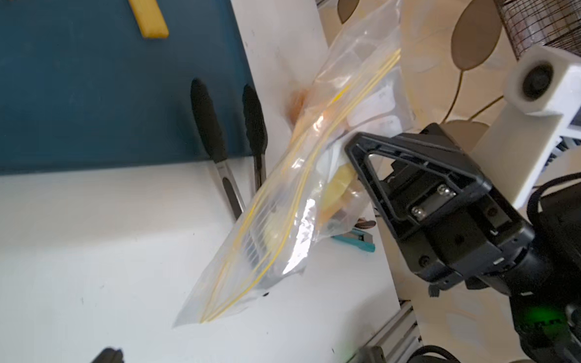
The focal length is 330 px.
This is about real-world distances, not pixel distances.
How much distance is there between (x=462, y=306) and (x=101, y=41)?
77.8 cm

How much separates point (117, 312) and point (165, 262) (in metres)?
0.061

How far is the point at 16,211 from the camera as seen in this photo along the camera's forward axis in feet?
0.714

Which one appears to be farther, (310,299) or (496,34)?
(496,34)

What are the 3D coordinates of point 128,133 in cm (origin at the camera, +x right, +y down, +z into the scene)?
(-16.2, -4.5, 30.5)

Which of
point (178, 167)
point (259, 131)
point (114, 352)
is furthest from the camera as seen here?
point (259, 131)

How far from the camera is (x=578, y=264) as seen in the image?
0.256m

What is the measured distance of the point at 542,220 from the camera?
260mm

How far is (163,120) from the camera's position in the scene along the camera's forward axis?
13.55 inches

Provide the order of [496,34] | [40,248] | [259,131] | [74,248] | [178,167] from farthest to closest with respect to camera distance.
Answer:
[496,34] > [259,131] > [178,167] > [74,248] > [40,248]

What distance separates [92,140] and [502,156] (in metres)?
0.319

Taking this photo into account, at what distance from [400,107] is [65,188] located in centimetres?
26.2

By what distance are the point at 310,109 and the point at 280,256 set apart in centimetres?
8.0

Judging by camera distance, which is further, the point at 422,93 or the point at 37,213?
the point at 422,93

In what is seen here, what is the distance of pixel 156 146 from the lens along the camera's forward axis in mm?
328

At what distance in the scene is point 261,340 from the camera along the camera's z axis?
383 millimetres

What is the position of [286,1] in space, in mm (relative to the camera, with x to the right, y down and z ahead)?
(-12, -348, 681)

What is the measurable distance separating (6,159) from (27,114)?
0.040 meters

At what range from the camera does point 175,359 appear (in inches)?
11.51

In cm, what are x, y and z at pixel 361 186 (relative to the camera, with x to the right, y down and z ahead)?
(4.8, 0.3, 24.4)

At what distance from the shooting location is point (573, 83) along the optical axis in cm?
20.4

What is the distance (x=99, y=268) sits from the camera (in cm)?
25.7

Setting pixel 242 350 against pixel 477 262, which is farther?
pixel 242 350
